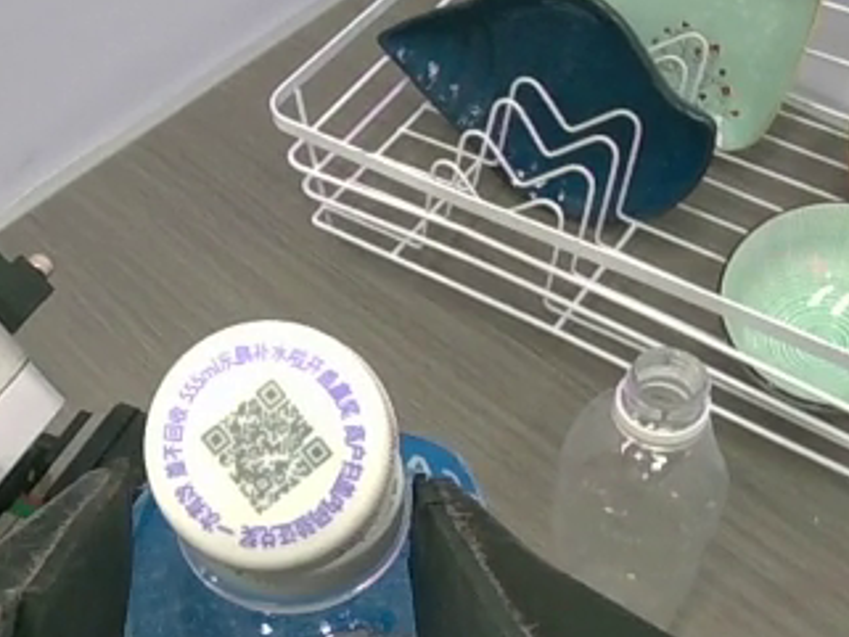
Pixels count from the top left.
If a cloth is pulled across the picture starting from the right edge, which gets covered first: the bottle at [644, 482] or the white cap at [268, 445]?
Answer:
the bottle
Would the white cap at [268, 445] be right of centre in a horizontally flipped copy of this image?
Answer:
yes
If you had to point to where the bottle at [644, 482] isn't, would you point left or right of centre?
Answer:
left
